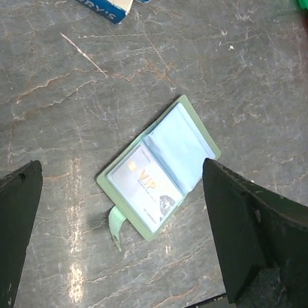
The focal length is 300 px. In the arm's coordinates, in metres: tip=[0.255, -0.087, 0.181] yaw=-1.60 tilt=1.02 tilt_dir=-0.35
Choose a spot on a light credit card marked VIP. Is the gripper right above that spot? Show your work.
Light credit card marked VIP: pixel (147, 186)
Going straight down, the gripper lands at: (47, 159)
Offset right in the image ≈ 0.115 m
Offset up in the image ≈ -0.033 m
Image right, in the arm's axes = (cos(yaw), sin(yaw)) = (cos(-1.60), sin(-1.60)) = (-0.029, -1.000)
Image up, in the arm's axes = (-sin(yaw), cos(yaw)) = (1.000, -0.029)
Move = offset right × image right + offset up × image up = 0.115 × (-0.029, -1.000) + (-0.033) × (1.000, -0.029) = (-0.036, -0.114) m
Target = tip + move = (0.255, -0.087) + (-0.036, -0.114) = (0.219, -0.201) m
Length of the move = √((-0.036)² + (-0.114)²) = 0.120 m
Lined up (within 0.02 m)? 0.120 ≥ 0.02, so no
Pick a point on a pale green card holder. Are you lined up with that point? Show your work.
Pale green card holder: pixel (160, 165)
Going straight down, the gripper lands at: (47, 159)
Offset right in the image ≈ 0.133 m
Offset up in the image ≈ -0.009 m
Image right, in the arm's axes = (cos(yaw), sin(yaw)) = (cos(-1.60), sin(-1.60)) = (-0.029, -1.000)
Image up, in the arm's axes = (-sin(yaw), cos(yaw)) = (1.000, -0.029)
Move = offset right × image right + offset up × image up = 0.133 × (-0.029, -1.000) + (-0.009) × (1.000, -0.029) = (-0.013, -0.133) m
Target = tip + move = (0.255, -0.087) + (-0.013, -0.133) = (0.242, -0.220) m
Length of the move = √((-0.013)² + (-0.133)²) = 0.134 m
Lined up (within 0.02 m)? 0.134 ≥ 0.02, so no
